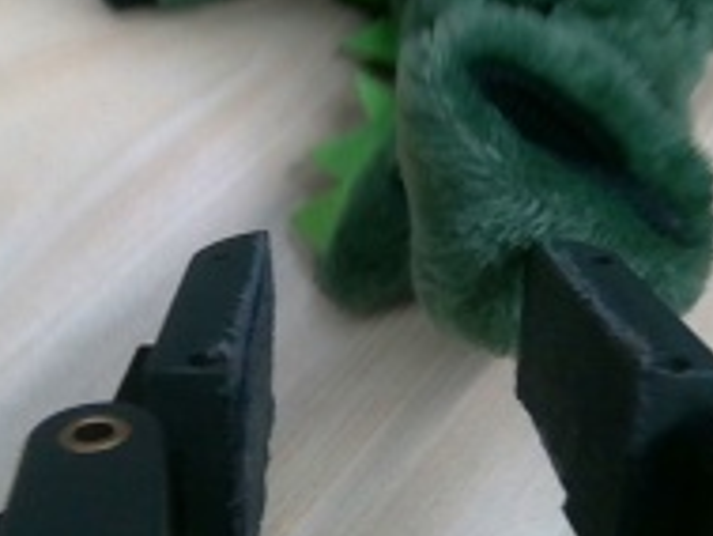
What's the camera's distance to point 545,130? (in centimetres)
I'd say 14 centimetres.
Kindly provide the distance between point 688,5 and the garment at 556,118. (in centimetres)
Looks like 10 centimetres.
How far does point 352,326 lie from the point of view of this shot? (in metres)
Close to 0.18 metres.
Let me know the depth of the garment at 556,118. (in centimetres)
Somewhere near 14 centimetres.
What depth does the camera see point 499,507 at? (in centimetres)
16 centimetres, roughly.
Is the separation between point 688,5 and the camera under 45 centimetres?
Yep.
